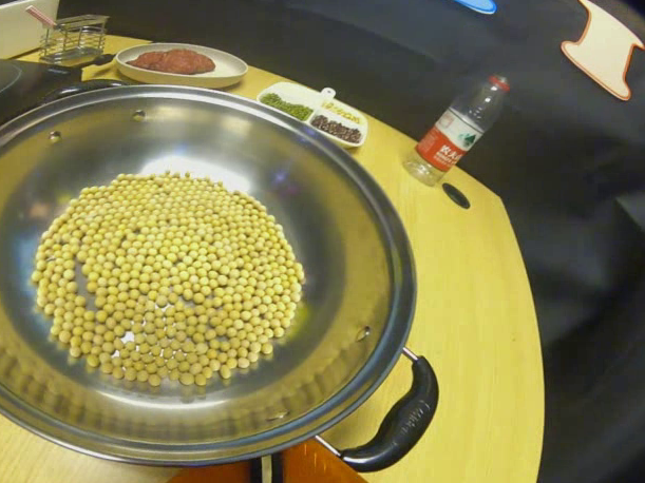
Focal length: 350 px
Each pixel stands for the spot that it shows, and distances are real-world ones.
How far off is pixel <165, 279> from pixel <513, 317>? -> 15 in.
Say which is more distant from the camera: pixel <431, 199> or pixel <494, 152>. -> Pixel <494, 152>.
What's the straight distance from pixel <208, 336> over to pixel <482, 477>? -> 10 in.
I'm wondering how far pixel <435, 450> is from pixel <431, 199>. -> 14 in.
